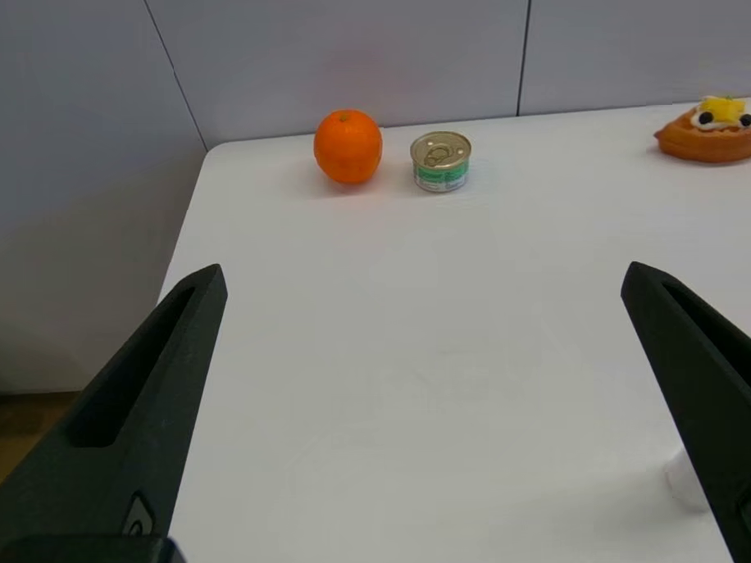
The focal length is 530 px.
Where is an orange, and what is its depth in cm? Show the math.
Pixel: (348, 142)
Endpoints: (348, 110), (348, 183)
Apparent size = 183 - 110 = 73 px
True size ≈ 7.6 cm
Depth = focal length × true size / apparent size = 530 × 7.6 / 73 = 55.2 cm
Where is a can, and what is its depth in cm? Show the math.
Pixel: (439, 150)
Endpoints: (440, 131), (440, 192)
Apparent size = 192 - 131 = 61 px
True size ≈ 7.0 cm
Depth = focal length × true size / apparent size = 530 × 7.0 / 61 = 60.8 cm
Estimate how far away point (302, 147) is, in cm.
65.8
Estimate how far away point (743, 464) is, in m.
0.082
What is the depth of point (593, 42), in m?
0.593
